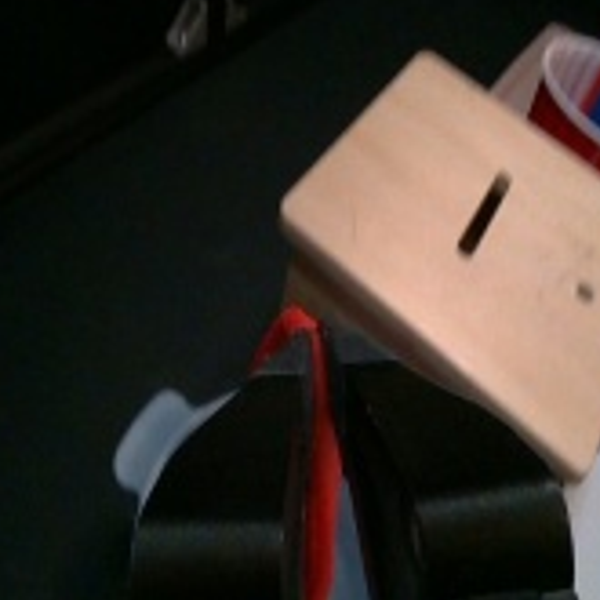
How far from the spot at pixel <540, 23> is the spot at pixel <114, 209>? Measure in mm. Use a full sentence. The vector from the spot at pixel <114, 209> to the spot at pixel <540, 23> has a length of 498 millimetres.
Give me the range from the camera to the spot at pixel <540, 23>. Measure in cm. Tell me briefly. The spot at pixel <540, 23> sits 62.8 centimetres from the camera.
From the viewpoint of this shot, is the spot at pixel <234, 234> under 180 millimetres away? no
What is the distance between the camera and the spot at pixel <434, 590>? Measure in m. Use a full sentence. The spot at pixel <434, 590> appears at a camera distance of 0.072 metres.
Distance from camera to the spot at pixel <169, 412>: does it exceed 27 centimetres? yes
